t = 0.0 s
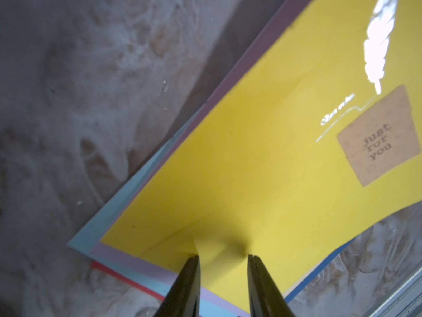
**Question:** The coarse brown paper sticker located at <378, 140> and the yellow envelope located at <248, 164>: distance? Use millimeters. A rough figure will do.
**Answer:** I get 67 millimetres.

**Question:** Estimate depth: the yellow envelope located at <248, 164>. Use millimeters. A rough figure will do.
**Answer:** Its depth is about 77 millimetres.

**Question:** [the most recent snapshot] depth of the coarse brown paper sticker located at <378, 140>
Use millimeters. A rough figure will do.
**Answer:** Its depth is about 82 millimetres.

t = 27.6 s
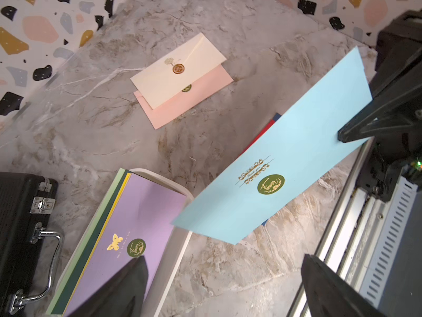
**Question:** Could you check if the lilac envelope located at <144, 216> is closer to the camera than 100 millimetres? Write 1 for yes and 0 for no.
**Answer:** 0

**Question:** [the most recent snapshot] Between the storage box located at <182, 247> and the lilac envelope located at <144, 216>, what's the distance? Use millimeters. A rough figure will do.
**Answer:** roughly 87 millimetres

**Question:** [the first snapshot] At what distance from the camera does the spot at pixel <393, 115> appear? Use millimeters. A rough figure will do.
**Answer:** Around 78 millimetres.

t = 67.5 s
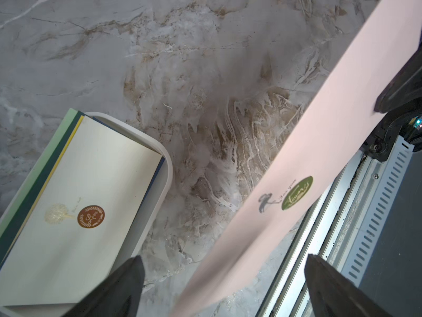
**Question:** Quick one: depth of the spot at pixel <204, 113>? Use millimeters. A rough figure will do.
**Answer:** Somewhere near 328 millimetres.

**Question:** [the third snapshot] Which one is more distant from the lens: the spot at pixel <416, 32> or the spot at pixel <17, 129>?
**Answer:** That's the spot at pixel <17, 129>.

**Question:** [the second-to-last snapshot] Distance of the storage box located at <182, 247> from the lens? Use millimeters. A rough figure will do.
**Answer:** Maybe 292 millimetres.

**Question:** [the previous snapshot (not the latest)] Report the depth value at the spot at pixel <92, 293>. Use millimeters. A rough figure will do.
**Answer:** Around 283 millimetres.

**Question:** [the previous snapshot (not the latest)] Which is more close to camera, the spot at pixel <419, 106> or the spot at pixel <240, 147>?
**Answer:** That's the spot at pixel <419, 106>.

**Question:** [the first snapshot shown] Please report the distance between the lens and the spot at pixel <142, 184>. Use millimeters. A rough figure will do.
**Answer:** 77 millimetres or so.

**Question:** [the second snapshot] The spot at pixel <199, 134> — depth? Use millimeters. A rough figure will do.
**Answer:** The camera is 413 millimetres from the spot at pixel <199, 134>.

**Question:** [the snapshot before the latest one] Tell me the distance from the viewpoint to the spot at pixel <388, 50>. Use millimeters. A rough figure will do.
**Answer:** About 152 millimetres from the camera.

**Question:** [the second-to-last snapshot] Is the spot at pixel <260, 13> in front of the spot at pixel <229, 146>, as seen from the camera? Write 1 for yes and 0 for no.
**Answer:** 0

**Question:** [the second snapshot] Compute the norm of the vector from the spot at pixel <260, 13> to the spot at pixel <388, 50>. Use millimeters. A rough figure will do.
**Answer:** Around 456 millimetres, point to point.

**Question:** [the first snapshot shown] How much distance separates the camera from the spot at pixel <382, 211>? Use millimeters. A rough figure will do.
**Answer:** 107 millimetres or so.

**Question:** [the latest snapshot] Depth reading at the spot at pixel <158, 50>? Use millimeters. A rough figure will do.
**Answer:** The spot at pixel <158, 50> sits about 346 millimetres away.

